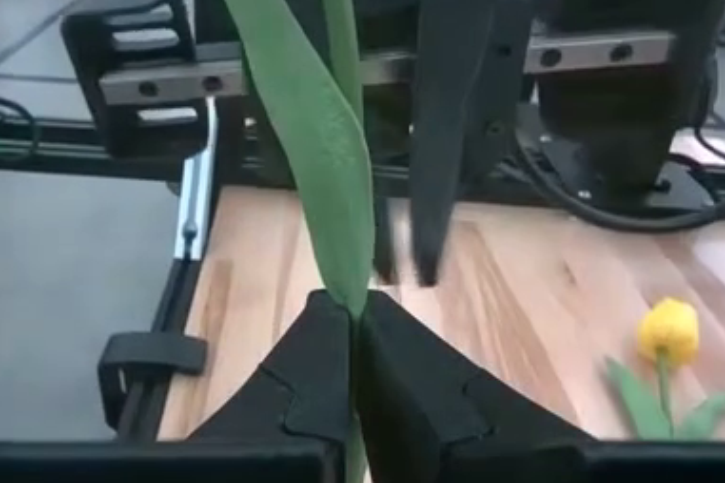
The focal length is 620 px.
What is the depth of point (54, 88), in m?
2.732
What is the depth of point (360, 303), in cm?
9.9
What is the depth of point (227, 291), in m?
0.422
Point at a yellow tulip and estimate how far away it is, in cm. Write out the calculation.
Location: (670, 322)
Edges: (667, 299), (667, 362)
Size in the image = 362 - 299 = 63 px
Real size ~ 3.9 cm
Depth = focal length * real size / size in the image = 620 * 3.9 / 63 = 38.4 cm
